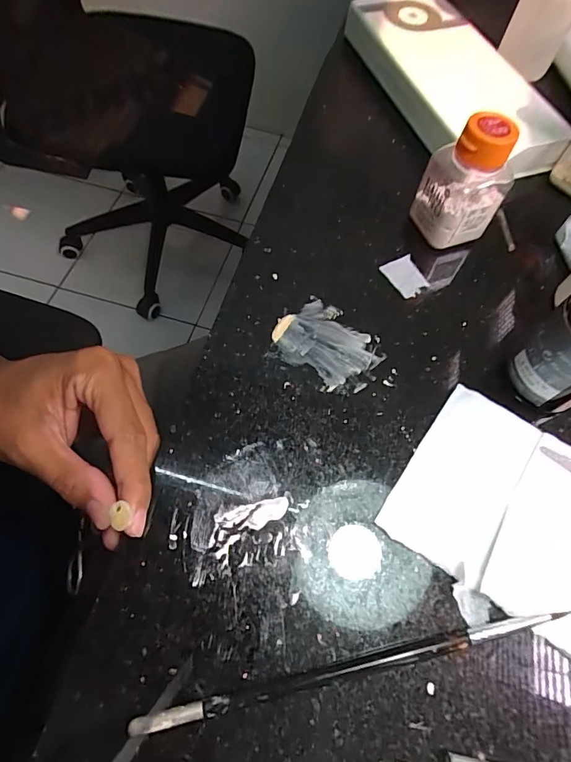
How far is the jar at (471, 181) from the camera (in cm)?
26.4
